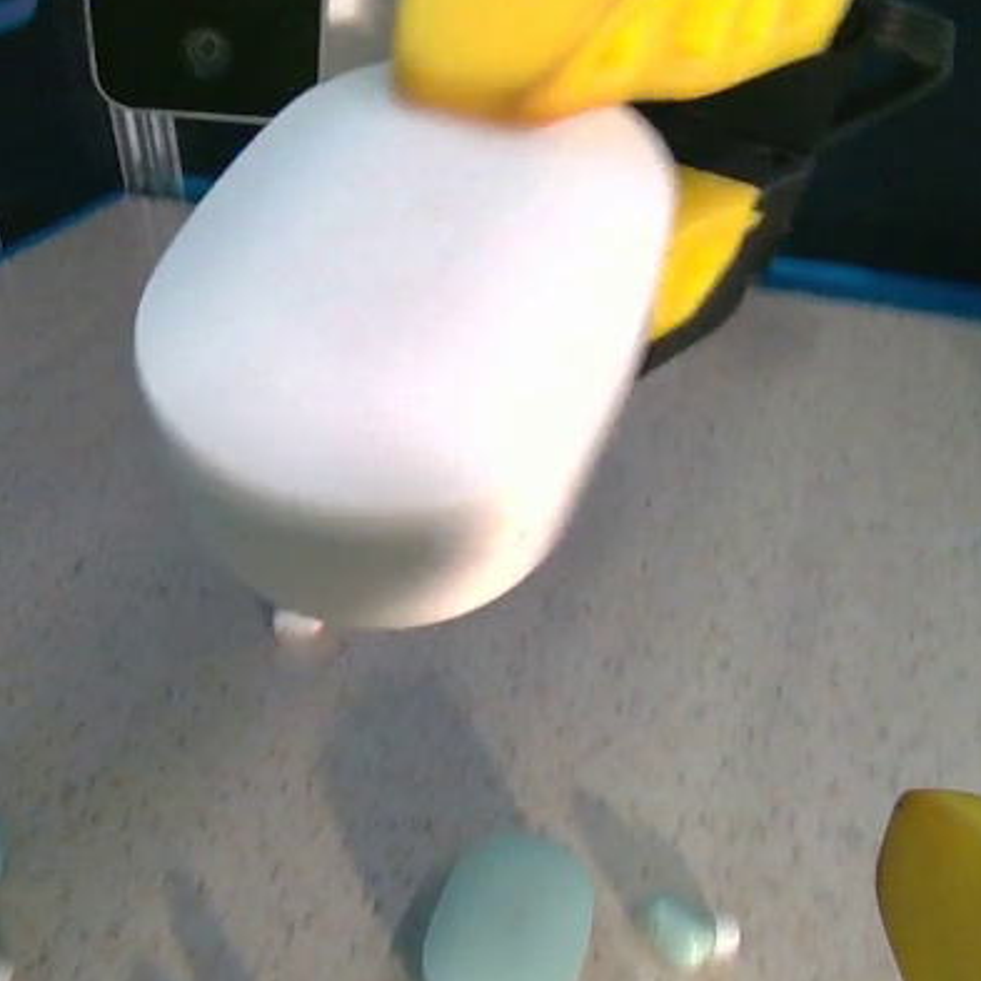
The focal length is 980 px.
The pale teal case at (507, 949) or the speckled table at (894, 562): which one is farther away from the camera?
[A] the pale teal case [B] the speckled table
[B] the speckled table
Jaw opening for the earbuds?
0.018 m
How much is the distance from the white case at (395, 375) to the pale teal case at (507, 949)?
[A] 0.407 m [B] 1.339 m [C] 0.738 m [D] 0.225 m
[D] 0.225 m
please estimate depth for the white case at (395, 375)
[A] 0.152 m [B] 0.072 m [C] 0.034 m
[B] 0.072 m
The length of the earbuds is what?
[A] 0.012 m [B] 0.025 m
[B] 0.025 m
